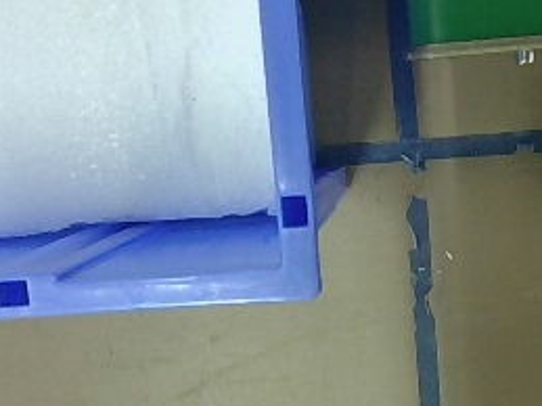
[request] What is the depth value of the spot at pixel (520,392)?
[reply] About 453 millimetres
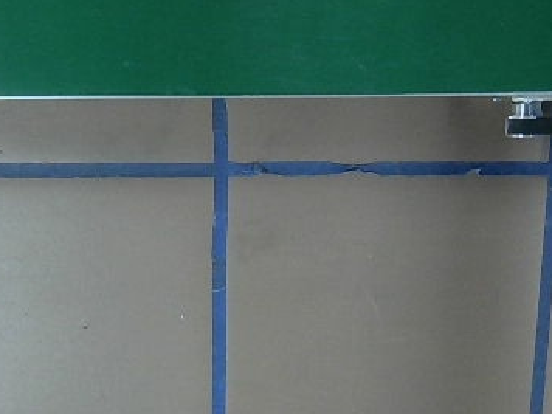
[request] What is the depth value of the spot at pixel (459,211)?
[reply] About 521 millimetres
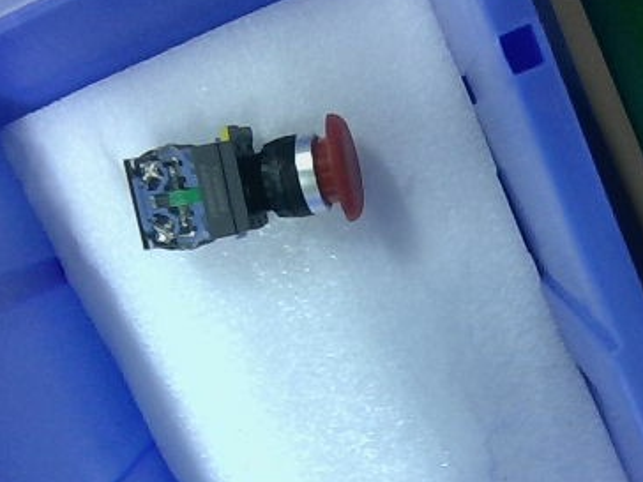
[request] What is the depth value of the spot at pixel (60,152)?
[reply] About 328 millimetres
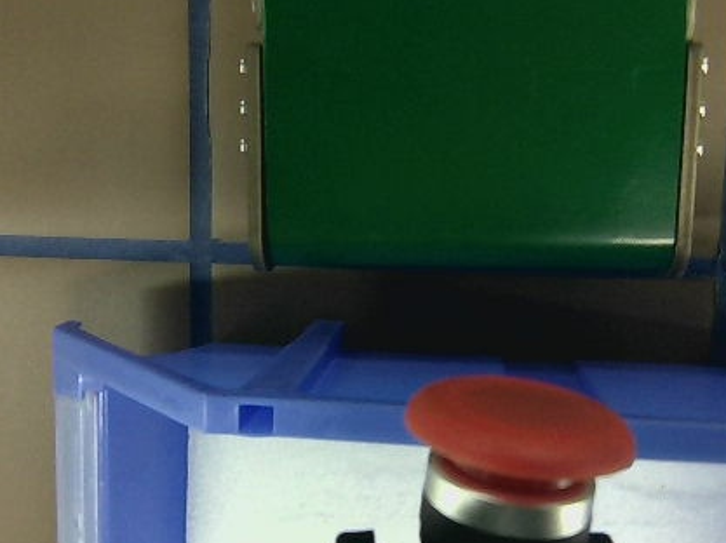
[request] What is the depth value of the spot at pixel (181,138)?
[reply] About 366 millimetres
